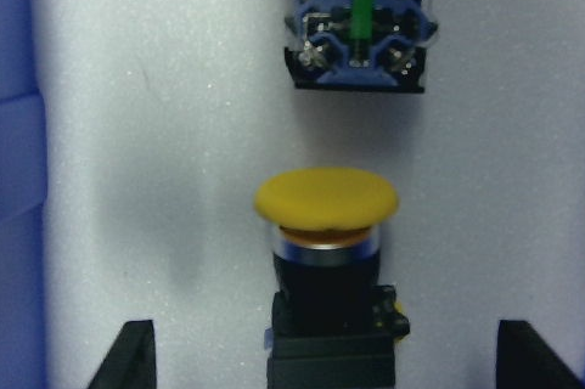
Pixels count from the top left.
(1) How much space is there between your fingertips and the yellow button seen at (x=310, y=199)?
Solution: 3.9 cm
